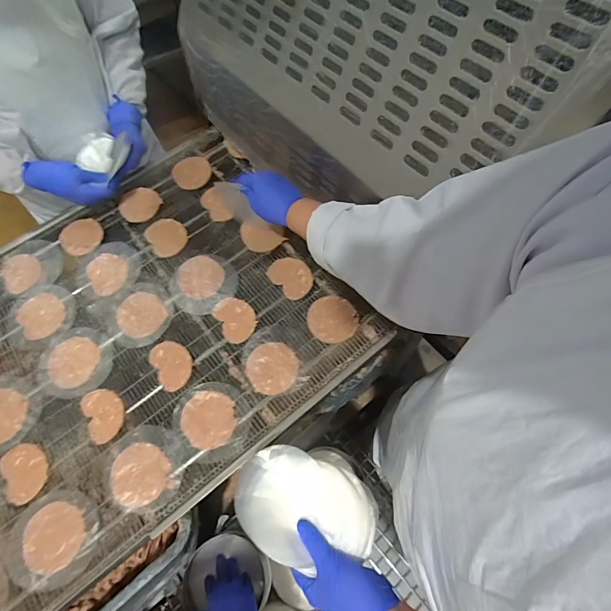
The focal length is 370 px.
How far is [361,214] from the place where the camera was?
501 millimetres

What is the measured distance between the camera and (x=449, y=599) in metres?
0.231

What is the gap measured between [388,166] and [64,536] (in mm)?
680

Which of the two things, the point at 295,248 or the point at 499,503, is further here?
the point at 295,248

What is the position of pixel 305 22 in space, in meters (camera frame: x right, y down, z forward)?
(0.000, -0.381, 0.503)

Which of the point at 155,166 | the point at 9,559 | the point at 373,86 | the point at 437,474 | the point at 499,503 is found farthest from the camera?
the point at 155,166

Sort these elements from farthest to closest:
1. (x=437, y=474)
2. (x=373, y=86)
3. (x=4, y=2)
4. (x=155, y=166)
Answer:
(x=155, y=166), (x=4, y=2), (x=373, y=86), (x=437, y=474)

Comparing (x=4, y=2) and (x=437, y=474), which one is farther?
(x=4, y=2)

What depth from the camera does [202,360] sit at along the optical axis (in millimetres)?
639

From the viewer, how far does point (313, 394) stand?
1.993ft

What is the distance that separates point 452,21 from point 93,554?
0.800m

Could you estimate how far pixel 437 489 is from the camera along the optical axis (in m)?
0.252

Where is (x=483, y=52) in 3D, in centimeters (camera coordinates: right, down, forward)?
(18.0, -25.5, 37.7)

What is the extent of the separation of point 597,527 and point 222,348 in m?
0.559

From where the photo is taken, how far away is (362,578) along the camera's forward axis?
17.14 inches

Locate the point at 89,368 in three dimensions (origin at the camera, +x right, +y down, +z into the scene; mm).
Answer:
(-366, 107, 634)

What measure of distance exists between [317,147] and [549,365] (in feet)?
1.485

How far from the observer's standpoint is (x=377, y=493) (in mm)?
811

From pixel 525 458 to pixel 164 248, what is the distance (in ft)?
2.271

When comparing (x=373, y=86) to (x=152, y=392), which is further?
(x=152, y=392)

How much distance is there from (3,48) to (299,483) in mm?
814

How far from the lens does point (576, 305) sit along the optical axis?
192mm

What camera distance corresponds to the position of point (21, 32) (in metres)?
0.599
